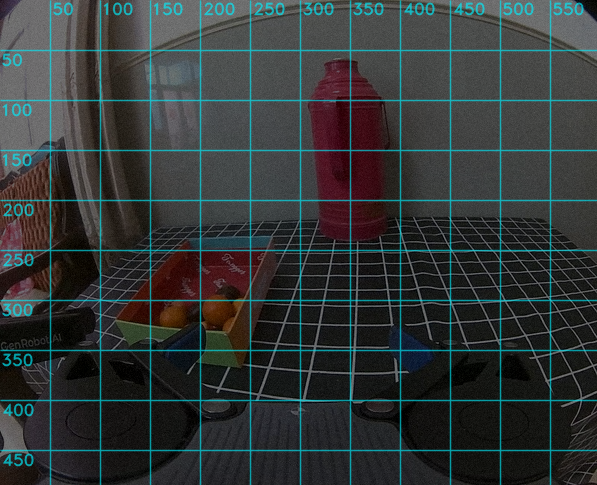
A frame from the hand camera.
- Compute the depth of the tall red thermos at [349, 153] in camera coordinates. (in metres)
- Its depth is about 0.465m.
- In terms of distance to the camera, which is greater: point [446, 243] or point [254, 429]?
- Point [446, 243] lies farther out.
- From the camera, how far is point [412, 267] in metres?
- 0.437m.
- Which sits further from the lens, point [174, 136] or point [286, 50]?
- Farther: point [174, 136]
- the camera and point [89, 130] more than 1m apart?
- No
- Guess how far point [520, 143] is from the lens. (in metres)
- 0.496m from the camera.
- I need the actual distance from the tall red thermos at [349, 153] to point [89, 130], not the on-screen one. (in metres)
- I get 0.689m.
